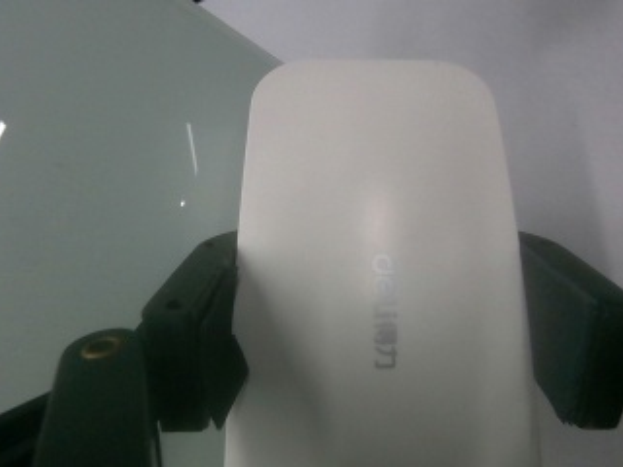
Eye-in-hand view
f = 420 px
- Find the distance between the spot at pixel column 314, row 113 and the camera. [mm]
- 90 mm.
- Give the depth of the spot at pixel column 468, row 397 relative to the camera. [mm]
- 69 mm.
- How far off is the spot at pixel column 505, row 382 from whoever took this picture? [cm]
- 7.0 cm.
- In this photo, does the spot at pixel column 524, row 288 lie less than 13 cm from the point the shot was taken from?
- Yes.
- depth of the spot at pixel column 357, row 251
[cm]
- 7.7 cm.
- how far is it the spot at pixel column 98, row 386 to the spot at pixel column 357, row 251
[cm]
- 4.5 cm.
